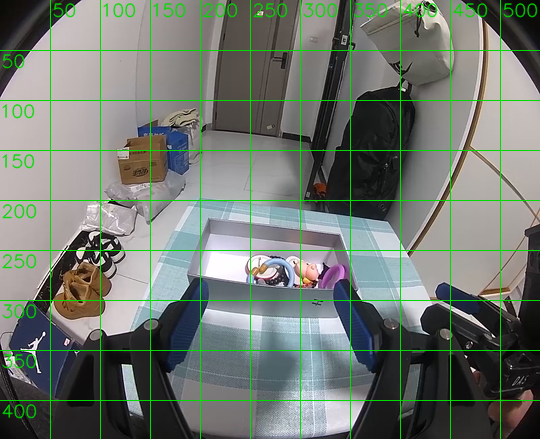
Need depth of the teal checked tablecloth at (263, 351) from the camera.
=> 19.8 cm
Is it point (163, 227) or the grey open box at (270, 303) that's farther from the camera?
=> point (163, 227)
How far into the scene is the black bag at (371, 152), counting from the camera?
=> 46.1 cm
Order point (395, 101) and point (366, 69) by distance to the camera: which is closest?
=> point (395, 101)
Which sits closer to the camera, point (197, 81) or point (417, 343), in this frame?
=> point (417, 343)
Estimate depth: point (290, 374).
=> 17.9 cm
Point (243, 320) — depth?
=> 22.6 cm
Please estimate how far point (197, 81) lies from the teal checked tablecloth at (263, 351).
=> 232.6 cm
